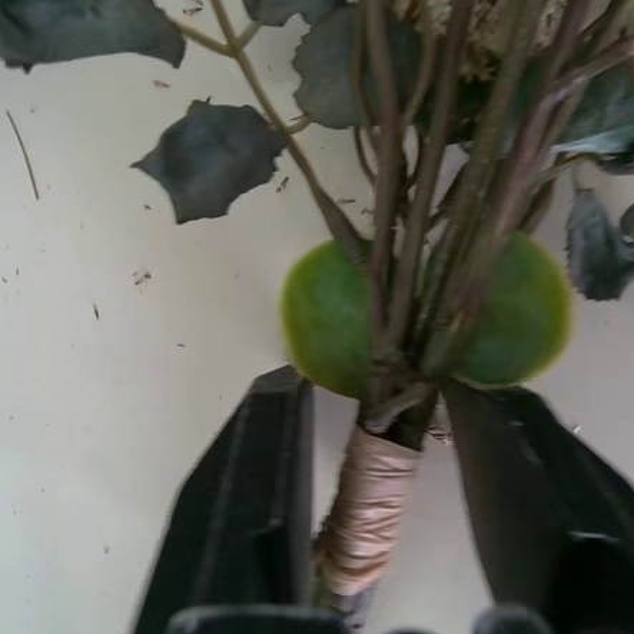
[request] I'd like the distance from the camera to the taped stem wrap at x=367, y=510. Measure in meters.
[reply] 0.094 meters from the camera.
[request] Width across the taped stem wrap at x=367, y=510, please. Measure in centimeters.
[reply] I'd estimate 1.2 centimeters.
